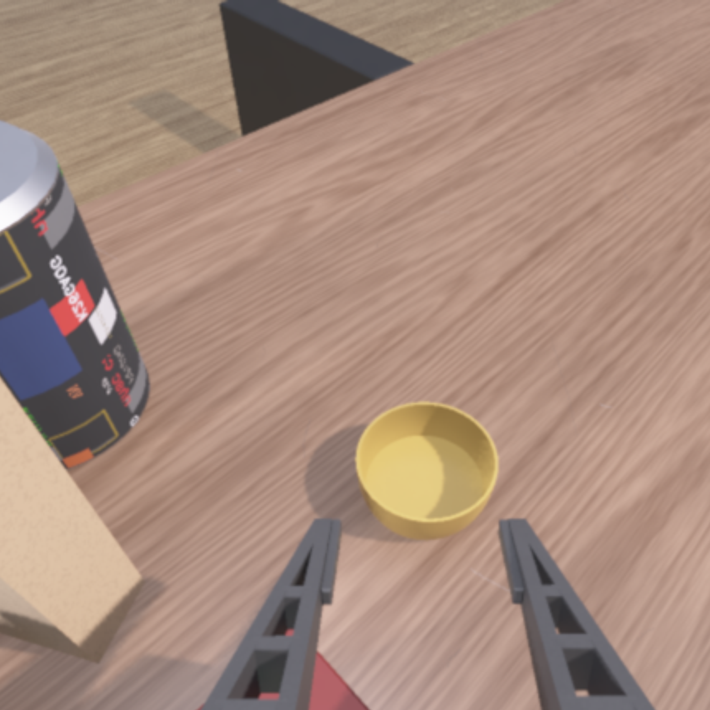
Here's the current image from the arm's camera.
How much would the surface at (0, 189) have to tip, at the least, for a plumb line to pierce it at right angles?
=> 0°
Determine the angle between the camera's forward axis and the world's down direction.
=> 43°
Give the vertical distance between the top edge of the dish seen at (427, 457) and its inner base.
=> 1.8 centimetres
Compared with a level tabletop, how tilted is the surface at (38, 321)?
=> 90°
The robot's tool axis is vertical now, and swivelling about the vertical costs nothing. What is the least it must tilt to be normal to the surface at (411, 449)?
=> 0°
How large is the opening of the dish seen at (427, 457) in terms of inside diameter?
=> 5.1 centimetres
